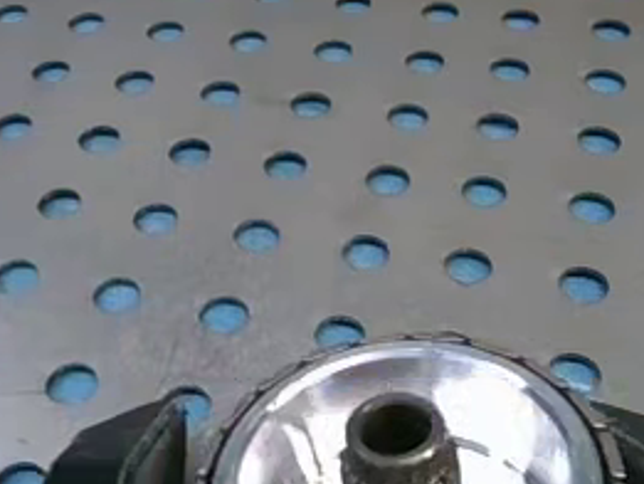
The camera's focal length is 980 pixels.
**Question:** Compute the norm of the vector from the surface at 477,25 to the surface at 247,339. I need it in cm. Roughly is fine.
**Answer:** about 8 centimeters

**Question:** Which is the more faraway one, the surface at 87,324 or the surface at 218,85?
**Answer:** the surface at 218,85

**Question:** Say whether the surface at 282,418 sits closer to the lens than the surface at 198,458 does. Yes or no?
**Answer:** yes

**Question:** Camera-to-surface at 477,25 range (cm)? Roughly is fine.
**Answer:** about 17 centimeters

